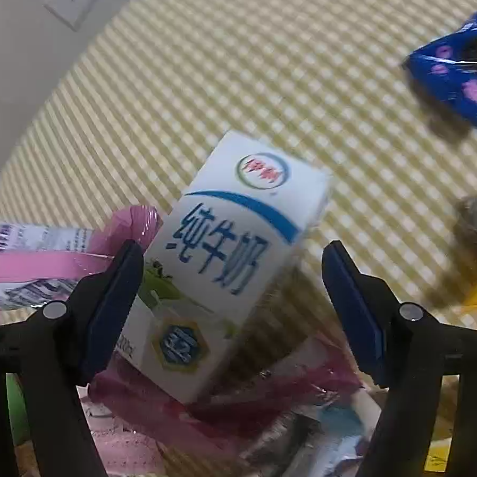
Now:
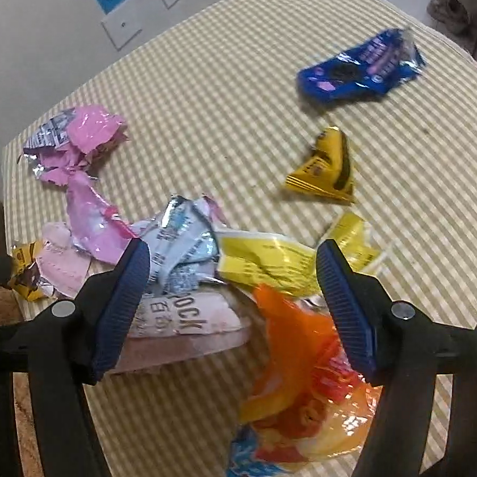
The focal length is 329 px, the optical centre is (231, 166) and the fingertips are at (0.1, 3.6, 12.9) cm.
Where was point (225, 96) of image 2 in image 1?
[284, 113]
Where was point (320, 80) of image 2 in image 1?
[457, 76]
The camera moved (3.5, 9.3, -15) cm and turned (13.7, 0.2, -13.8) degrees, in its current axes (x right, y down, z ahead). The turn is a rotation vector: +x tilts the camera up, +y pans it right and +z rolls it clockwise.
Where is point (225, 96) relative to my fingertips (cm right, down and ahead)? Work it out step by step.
In image 1: (284, 113)
Lens distortion: small
Without the rotation = (284, 113) rotated by (-13.7, -0.2, 13.8) degrees = (284, 205)
Shift in y = 205 - 96 = 109 px
Pixels from centre = 205 - 166 = 39 px
Depth = (focal length * move down - pixels from centre * move ahead) / shift = (329 * 9.3 - 39 * (-15)) / 109 = (3059.7 - (-585)) / 109 = 3644.7 / 109 = 33.4 cm
Right of the camera = (x - centre x) * depth / focal length = (225 - 231) * 33.4 / 329 = -0.6 cm
Down from the camera = (y - centre y) * depth / focal length = (96 - 166) * 33.4 / 329 = -7.1 cm
From the fingertips = (right, down, depth) - fingertips = (-0.6, -7.1, 33.4) - (0.1, 3.6, 12.9) = (-0.7, -10.7, 20.5) cm
Between the fingers? no
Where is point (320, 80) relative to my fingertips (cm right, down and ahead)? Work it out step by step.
In image 1: (457, 76)
Lens distortion: too large to triangulate
Estimated depth ≈ 28.5 cm
Right of the camera ≈ 8.1 cm
Down from the camera ≈ -7.8 cm
From the fingertips = (right, down, depth) - fingertips = (8.1, -7.8, 28.5) - (0.1, 3.6, 12.9) = (8.0, -11.4, 15.6) cm
Between the fingers? no
